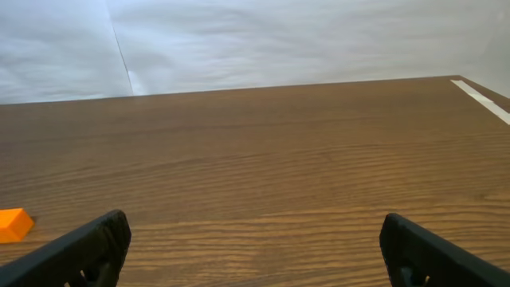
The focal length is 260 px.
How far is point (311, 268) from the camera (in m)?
0.252
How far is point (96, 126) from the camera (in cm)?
50.0
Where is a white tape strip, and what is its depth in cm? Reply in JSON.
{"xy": [482, 100], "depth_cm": 52.8}
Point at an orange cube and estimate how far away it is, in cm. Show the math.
Location: (13, 225)
Edges: (17, 208), (17, 241)
Apparent size = 241 − 208 = 33 px
Physical size ≈ 3.7 cm
Distance from the camera = focal length × physical size / apparent size = 260 × 3.7 / 33 = 29.2 cm
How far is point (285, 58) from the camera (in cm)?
59.1
